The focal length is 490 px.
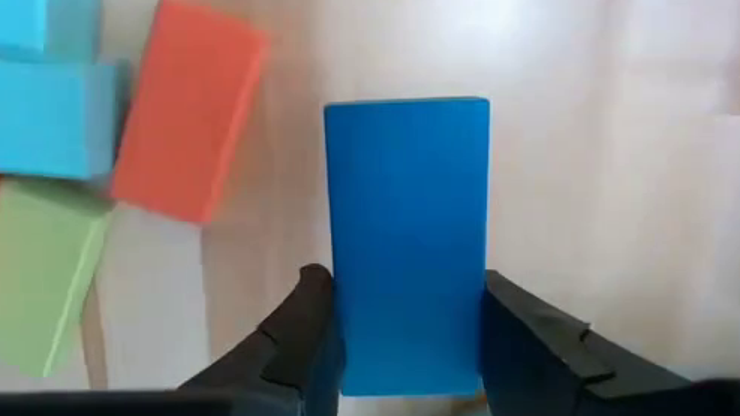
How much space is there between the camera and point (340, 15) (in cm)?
14.6

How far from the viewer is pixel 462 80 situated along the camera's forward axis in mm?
155

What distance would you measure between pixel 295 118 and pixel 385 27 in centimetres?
4.0

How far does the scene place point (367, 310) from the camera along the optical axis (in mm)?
90

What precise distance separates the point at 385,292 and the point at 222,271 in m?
0.093

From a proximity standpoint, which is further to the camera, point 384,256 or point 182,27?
point 182,27

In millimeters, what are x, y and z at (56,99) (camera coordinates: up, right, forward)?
(27, -77, 117)

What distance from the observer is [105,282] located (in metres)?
0.162

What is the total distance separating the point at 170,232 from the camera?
160mm

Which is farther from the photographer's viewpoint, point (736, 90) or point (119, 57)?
point (736, 90)

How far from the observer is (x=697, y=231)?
17.7cm

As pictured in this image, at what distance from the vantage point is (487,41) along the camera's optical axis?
152 millimetres

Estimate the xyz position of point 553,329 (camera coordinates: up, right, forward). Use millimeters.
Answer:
(-19, 28, 74)

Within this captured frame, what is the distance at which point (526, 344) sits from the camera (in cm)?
7.4

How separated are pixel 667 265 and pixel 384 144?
0.149 meters

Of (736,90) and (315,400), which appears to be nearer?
(315,400)

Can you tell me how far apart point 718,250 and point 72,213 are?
22.0 cm
